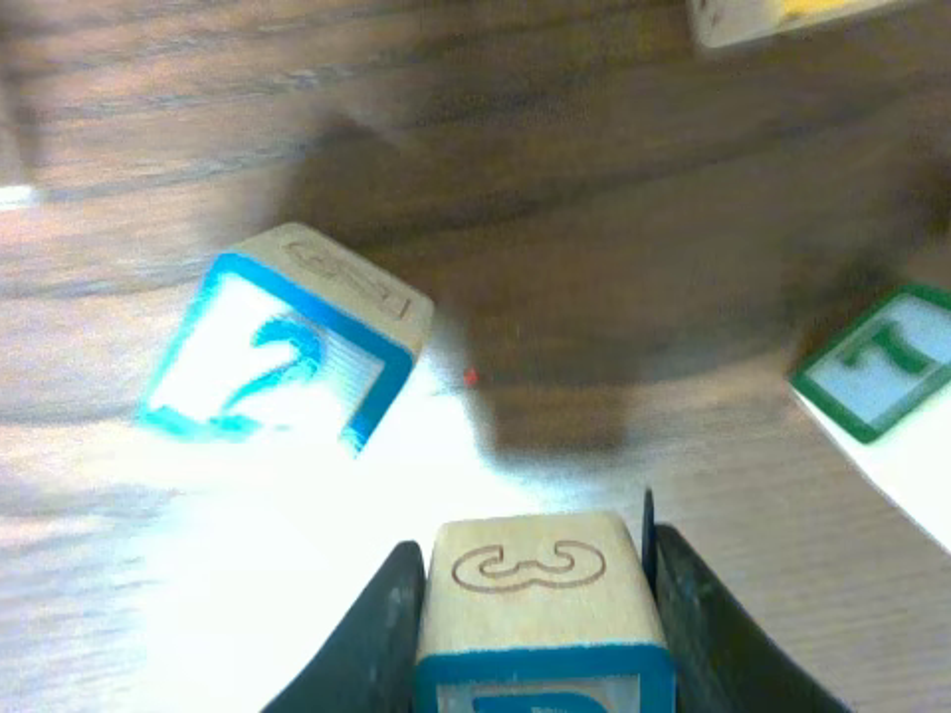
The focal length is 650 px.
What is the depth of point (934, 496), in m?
0.100
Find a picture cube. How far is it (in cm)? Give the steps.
Pixel: (292, 357)
Edge pixels: (192, 307), (386, 408)
Apparent span = sqrt((386 - 192)**2 + (408 - 307)**2) = 219 px
True span ~ 2.9 cm
Depth = focal length * true span / apparent span = 650 * 2.9 / 219 = 8.6 cm
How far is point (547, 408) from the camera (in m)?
0.126
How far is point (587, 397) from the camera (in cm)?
12.5
